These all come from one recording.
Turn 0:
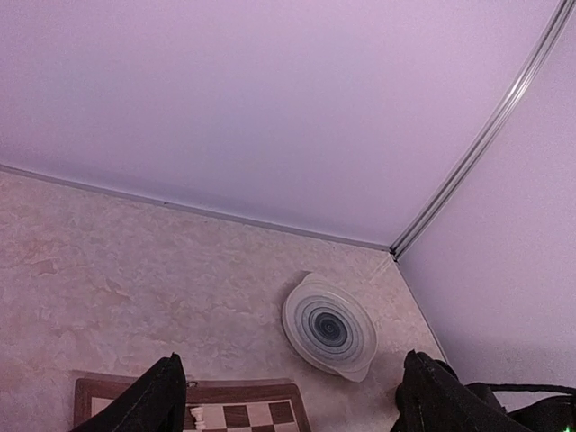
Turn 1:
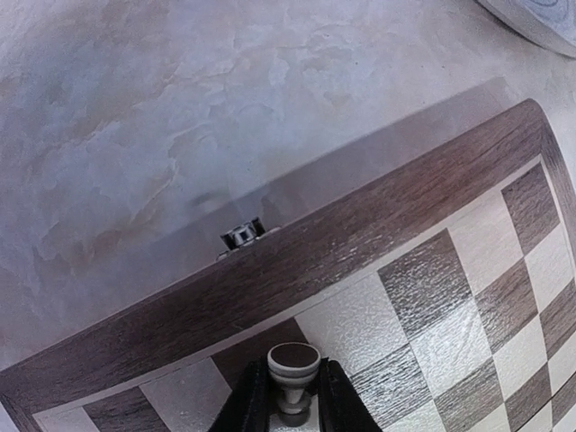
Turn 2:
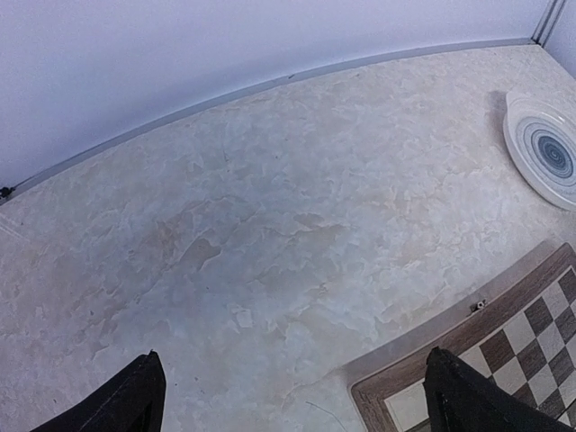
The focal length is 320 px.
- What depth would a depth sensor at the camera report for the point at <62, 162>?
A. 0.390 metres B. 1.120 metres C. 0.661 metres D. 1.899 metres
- A. 0.390 metres
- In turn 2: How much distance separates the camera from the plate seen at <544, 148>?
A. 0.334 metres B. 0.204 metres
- A. 0.334 metres
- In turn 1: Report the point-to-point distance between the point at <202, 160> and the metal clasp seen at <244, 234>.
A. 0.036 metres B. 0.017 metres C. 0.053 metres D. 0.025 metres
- A. 0.036 metres
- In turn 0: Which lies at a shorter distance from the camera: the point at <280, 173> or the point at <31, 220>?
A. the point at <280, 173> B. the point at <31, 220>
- B. the point at <31, 220>
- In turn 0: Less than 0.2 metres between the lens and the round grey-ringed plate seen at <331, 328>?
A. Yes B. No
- B. No
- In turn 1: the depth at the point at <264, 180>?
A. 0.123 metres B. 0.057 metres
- A. 0.123 metres
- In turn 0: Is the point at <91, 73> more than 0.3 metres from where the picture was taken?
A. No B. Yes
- B. Yes
